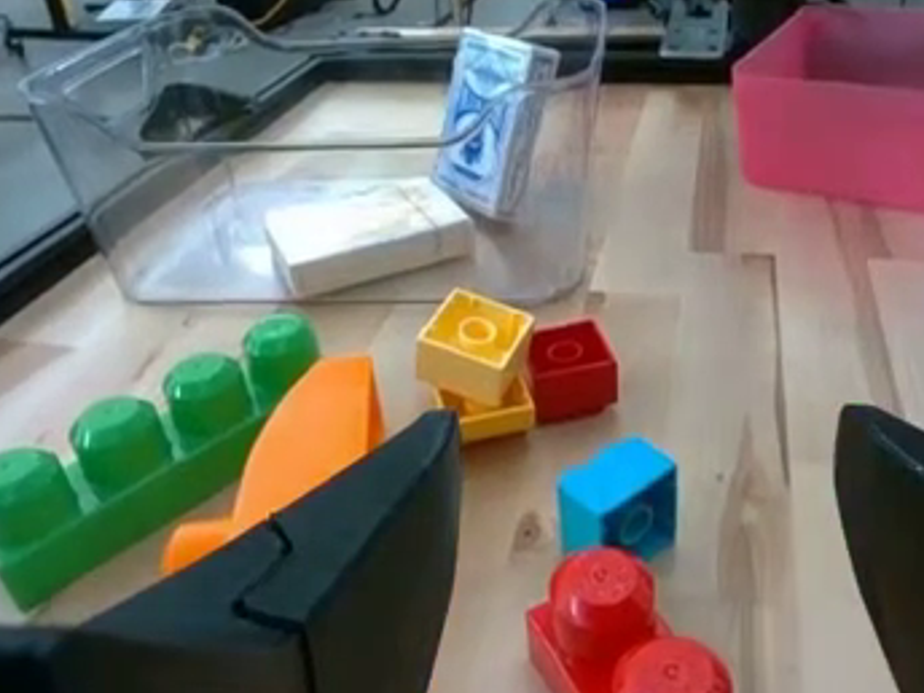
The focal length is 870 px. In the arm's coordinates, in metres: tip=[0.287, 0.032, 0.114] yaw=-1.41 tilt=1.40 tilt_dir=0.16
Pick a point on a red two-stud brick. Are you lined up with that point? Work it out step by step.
Red two-stud brick: pixel (621, 645)
Spot straight below the gripper: below the picture
Offset right in the picture: about -0.003 m
Offset up in the picture: about 0.052 m
Picture right, in the arm's axes = (cos(yaw), sin(yaw)) = (cos(-1.41), sin(-1.41)) = (0.160, -0.987)
Picture up, in the arm's axes = (-sin(yaw), cos(yaw)) = (0.987, 0.160)
Move = offset right * picture right + offset up * picture up = -0.003 * (0.160, -0.987) + 0.052 * (0.987, 0.160) = (0.051, 0.011) m
New position = tip + move = (0.287, 0.032) + (0.051, 0.011) = (0.338, 0.043) m
Length of the move = sqrt(0.051^2 + 0.011^2) = 0.052 m
Lined up (within 0.02 m)? 0.052 >= 0.02, so no
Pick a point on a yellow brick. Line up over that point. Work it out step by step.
Yellow brick: pixel (474, 347)
Spot straight below the gripper: below the picture
Offset right in the picture: about -0.049 m
Offset up in the picture: about 0.163 m
Picture right, in the arm's axes = (cos(yaw), sin(yaw)) = (cos(-1.41), sin(-1.41)) = (0.160, -0.987)
Picture up, in the arm's axes = (-sin(yaw), cos(yaw)) = (0.987, 0.160)
Move = offset right * picture right + offset up * picture up = -0.049 * (0.160, -0.987) + 0.163 * (0.987, 0.160) = (0.153, 0.074) m
New position = tip + move = (0.287, 0.032) + (0.153, 0.074) = (0.440, 0.106) m
Length of the move = sqrt(0.153^2 + 0.074^2) = 0.170 m
Already lined up (within 0.02 m)? 0.170 >= 0.02, so no
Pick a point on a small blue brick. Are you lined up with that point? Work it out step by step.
Small blue brick: pixel (621, 490)
Spot straight below the gripper: below the picture
Offset right in the picture: about -0.001 m
Offset up in the picture: about 0.100 m
Picture right, in the arm's axes = (cos(yaw), sin(yaw)) = (cos(-1.41), sin(-1.41)) = (0.160, -0.987)
Picture up, in the arm's axes = (-sin(yaw), cos(yaw)) = (0.987, 0.160)
Move = offset right * picture right + offset up * picture up = -0.001 * (0.160, -0.987) + 0.100 * (0.987, 0.160) = (0.099, 0.017) m
New position = tip + move = (0.287, 0.032) + (0.099, 0.017) = (0.386, 0.049) m
Length of the move = sqrt(0.099^2 + 0.017^2) = 0.100 m
Lined up (within 0.02 m)? 0.100 >= 0.02, so no
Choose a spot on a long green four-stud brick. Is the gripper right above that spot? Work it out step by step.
Long green four-stud brick: pixel (124, 457)
Spot straight below the gripper: below the picture
Offset right in the picture: about -0.157 m
Offset up in the picture: about 0.126 m
Picture right, in the arm's axes = (cos(yaw), sin(yaw)) = (cos(-1.41), sin(-1.41)) = (0.160, -0.987)
Picture up, in the arm's axes = (-sin(yaw), cos(yaw)) = (0.987, 0.160)
Move = offset right * picture right + offset up * picture up = -0.157 * (0.160, -0.987) + 0.126 * (0.987, 0.160) = (0.099, 0.175) m
New position = tip + move = (0.287, 0.032) + (0.099, 0.175) = (0.386, 0.207) m
Length of the move = sqrt(0.099^2 + 0.175^2) = 0.201 m
Lined up (within 0.02 m)? 0.201 >= 0.02, so no
